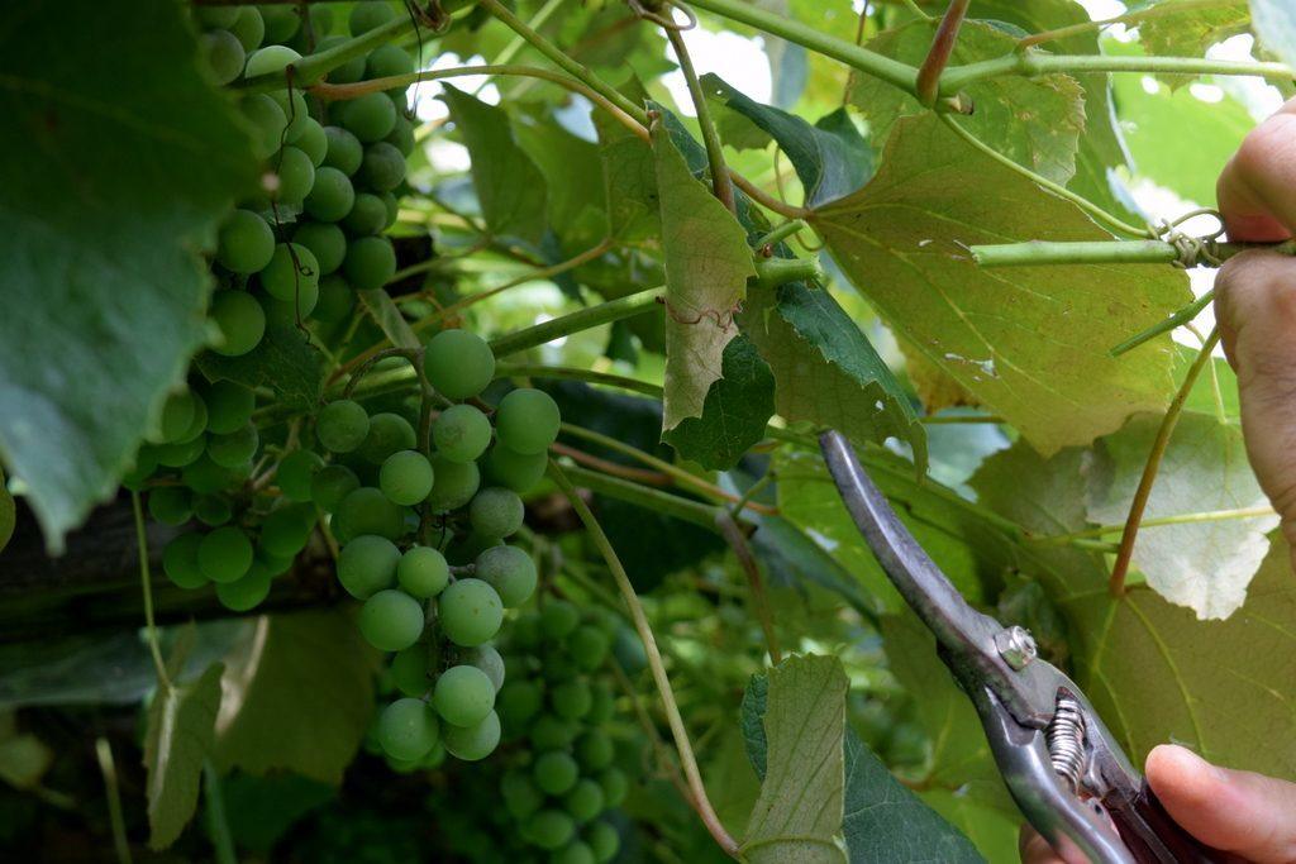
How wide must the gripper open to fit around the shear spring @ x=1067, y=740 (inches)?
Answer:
0.4
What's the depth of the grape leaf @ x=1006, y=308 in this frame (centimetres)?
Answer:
50.9
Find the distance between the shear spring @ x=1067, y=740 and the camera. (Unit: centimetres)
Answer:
47.7
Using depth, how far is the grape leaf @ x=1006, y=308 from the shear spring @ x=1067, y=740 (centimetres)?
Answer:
12.4
